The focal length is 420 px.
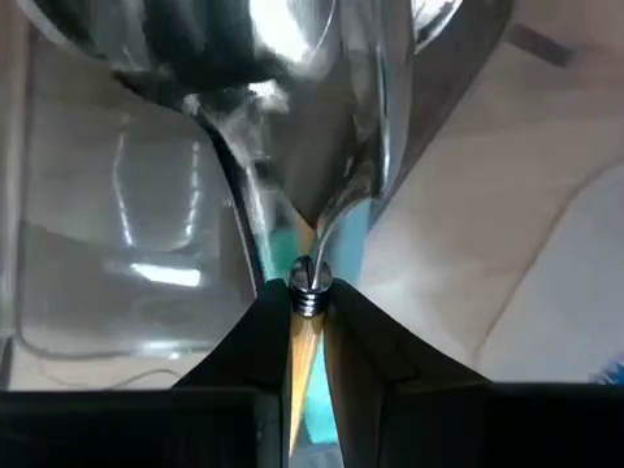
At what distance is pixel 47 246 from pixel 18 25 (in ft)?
0.221

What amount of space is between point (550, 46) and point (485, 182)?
0.056 meters

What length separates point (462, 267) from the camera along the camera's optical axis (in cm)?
22.7

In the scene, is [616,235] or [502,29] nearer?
[502,29]

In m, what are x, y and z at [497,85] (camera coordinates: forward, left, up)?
(0.150, -0.063, 0.051)

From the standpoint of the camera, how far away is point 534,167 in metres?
0.189

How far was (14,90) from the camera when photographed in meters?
0.096

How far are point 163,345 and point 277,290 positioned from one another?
0.110m

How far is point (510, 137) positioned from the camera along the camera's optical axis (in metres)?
0.170

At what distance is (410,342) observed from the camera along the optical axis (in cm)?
7.3

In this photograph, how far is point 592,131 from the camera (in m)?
0.186

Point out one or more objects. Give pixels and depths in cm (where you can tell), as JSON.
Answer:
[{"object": "teal handle", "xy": [345, 247]}, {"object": "small metal collar", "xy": [308, 271], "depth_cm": 10.0}]

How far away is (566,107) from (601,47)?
0.022 meters

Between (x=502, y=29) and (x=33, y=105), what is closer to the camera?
(x=33, y=105)

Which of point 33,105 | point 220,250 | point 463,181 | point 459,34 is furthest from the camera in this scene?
point 463,181

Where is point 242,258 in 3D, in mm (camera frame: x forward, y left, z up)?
(162, 27, -9)

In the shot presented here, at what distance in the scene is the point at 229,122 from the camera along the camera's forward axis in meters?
0.117

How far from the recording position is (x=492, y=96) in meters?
0.153
